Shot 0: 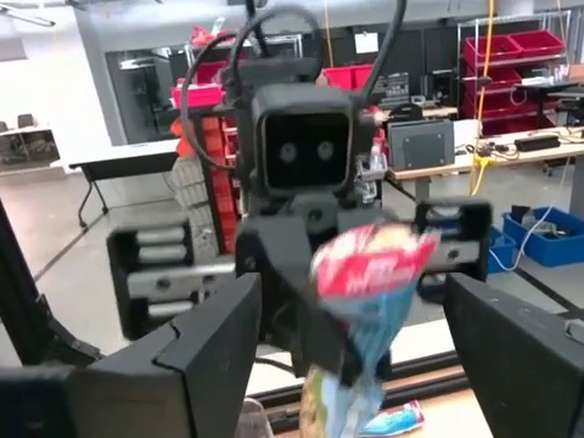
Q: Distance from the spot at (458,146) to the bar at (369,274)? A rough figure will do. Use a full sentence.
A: From the bar at (369,274) to the spot at (458,146) it is 2.5 m.
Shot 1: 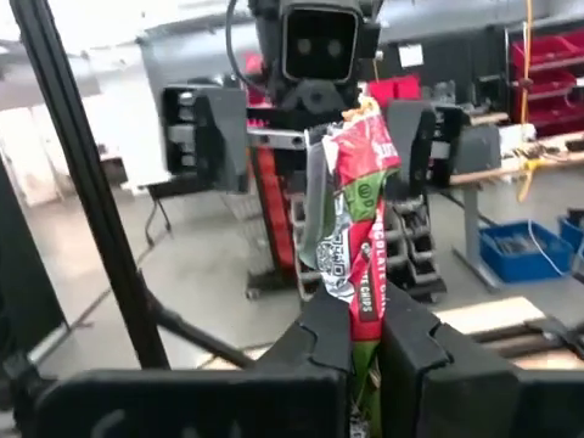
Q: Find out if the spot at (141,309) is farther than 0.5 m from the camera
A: yes
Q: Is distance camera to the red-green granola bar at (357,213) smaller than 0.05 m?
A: no
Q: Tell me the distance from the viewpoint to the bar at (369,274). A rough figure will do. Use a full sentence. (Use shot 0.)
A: The camera sees the bar at (369,274) at a depth of 0.1 m.
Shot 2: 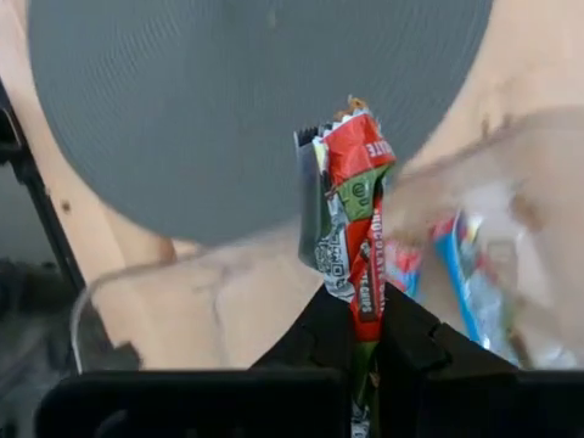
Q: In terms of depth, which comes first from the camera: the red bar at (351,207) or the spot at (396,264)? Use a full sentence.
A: Measured from the camera, the closer of the red bar at (351,207) and the spot at (396,264) is the red bar at (351,207).
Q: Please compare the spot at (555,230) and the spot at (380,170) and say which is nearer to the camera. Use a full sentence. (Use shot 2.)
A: From the camera's viewpoint, the closer of the spot at (555,230) and the spot at (380,170) is the spot at (380,170).
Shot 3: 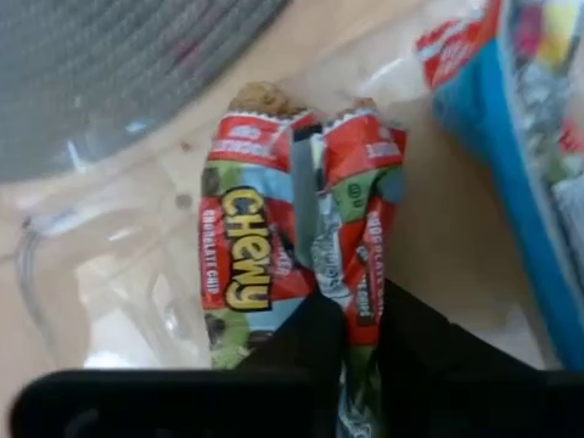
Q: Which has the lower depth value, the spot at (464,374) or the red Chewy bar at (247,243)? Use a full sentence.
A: Out of the spot at (464,374) and the red Chewy bar at (247,243), closest to the camera is the spot at (464,374).
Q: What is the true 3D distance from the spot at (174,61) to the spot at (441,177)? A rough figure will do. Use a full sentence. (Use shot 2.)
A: From the spot at (174,61) to the spot at (441,177) it is 0.2 m.
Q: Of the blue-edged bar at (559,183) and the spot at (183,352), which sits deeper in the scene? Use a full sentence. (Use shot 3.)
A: In terms of distance to the camera, between the blue-edged bar at (559,183) and the spot at (183,352) the larger belongs to the spot at (183,352).
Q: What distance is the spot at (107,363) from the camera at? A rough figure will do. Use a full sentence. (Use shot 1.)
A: Seen from the camera, the spot at (107,363) lies at a depth of 2.5 m.
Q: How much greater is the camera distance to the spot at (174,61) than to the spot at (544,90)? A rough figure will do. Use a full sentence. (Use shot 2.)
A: The offset in depth of the spot at (174,61) relative to the spot at (544,90) is 0.1 m.
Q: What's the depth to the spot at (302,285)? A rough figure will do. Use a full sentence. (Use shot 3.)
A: The estimated depth of the spot at (302,285) from the camera is 0.1 m.
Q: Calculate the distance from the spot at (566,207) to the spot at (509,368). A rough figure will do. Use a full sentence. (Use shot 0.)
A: Measured in 3D, the distance from the spot at (566,207) to the spot at (509,368) is 3.6 m.
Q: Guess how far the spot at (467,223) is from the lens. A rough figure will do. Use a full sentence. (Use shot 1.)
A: The estimated depth of the spot at (467,223) from the camera is 2.6 m.
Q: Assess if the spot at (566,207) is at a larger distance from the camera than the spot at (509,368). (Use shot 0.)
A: yes
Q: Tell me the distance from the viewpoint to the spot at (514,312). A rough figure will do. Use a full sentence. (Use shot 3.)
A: The depth of the spot at (514,312) is 0.1 m.
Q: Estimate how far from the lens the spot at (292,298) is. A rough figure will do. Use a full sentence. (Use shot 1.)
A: The spot at (292,298) has a depth from the camera of 2.6 m.
